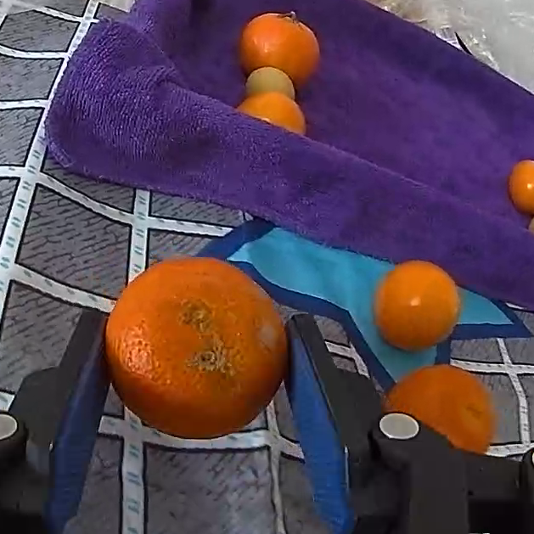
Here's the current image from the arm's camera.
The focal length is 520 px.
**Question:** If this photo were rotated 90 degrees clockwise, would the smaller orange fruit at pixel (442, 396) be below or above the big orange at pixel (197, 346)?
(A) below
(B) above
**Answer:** (A)

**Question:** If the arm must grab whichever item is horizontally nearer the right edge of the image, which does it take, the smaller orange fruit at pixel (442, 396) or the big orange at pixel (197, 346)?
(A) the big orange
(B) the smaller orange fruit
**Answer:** (B)

